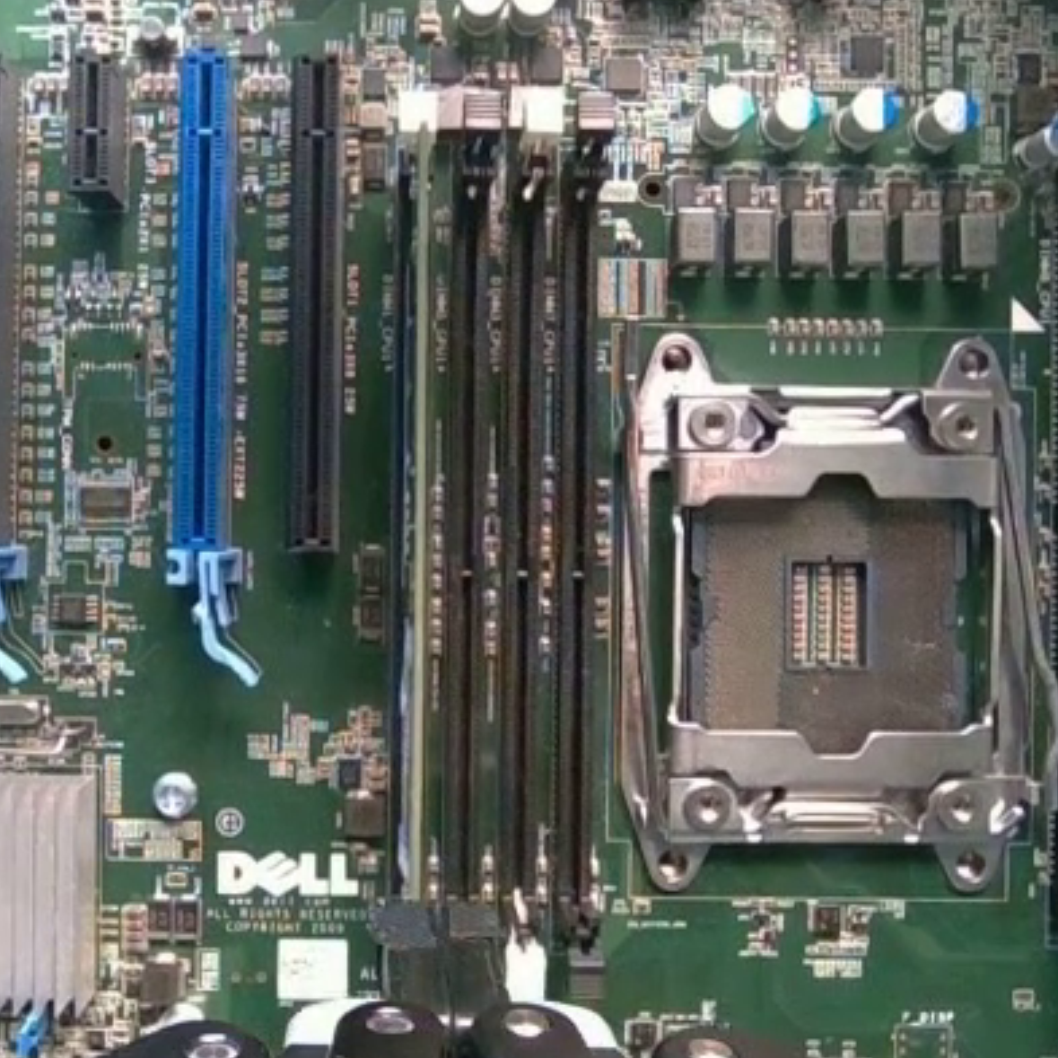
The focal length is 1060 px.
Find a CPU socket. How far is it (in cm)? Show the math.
Position in the image: (822, 644)
Edges: (826, 842), (830, 387)
Apparent size = √((830 - 826)² + (842 - 387)²) = 455 px
Real size ≈ 8.4 cm
Depth = focal length · real size / apparent size = 1060 · 8.4 / 455 = 19.6 cm
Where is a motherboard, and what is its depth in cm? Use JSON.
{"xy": [348, 410], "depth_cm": 20.0}
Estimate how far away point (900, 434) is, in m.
0.192
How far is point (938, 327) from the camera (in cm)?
19.9
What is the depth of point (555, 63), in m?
0.199
